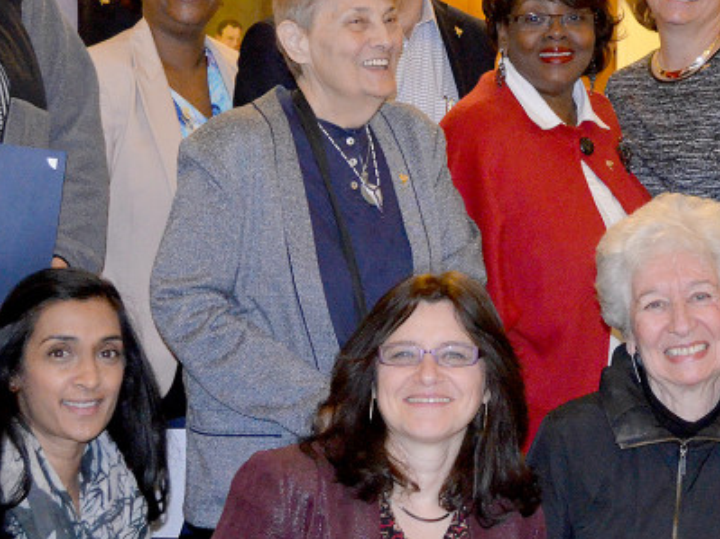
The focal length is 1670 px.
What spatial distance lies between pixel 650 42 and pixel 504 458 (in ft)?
39.4

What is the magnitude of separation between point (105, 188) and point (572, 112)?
1.14m

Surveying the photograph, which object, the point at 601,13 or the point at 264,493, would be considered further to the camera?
the point at 601,13

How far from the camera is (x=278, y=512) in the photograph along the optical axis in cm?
294

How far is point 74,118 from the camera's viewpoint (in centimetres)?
350

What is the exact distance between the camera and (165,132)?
4.12m

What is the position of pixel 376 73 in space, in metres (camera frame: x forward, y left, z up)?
(3.50, -0.03, 0.41)

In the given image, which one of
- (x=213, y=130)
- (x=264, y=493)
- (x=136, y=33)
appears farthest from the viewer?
(x=136, y=33)

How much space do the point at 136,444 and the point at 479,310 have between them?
878 millimetres

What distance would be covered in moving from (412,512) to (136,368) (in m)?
0.75

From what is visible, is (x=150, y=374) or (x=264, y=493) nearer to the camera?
(x=264, y=493)

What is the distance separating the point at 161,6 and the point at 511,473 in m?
1.82

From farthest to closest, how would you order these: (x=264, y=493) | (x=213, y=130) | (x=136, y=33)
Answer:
1. (x=136, y=33)
2. (x=213, y=130)
3. (x=264, y=493)

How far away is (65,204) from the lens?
3.47m

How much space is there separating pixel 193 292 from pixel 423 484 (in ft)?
2.22

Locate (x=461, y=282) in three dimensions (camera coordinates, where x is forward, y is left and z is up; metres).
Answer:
(3.00, -0.18, -0.02)

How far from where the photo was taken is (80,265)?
351 centimetres

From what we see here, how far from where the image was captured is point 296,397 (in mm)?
3298

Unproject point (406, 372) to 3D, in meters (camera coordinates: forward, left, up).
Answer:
(2.97, -0.08, -0.18)

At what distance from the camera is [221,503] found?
3.42 m

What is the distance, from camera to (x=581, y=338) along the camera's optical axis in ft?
12.5

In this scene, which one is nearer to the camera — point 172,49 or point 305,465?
point 305,465

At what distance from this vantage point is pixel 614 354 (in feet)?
11.1
